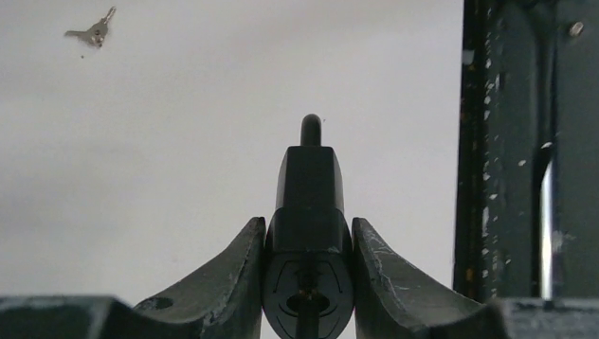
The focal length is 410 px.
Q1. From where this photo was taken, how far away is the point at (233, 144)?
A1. Approx. 0.352 m

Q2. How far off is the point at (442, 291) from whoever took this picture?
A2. Approx. 0.082 m

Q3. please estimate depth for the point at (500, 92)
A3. Approx. 0.345 m

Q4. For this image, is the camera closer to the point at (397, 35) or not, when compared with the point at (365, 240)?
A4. No

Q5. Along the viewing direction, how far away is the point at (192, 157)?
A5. Approx. 0.352 m

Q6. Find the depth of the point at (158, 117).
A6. Approx. 0.358 m

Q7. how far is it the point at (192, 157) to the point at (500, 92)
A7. Approx. 0.271 m

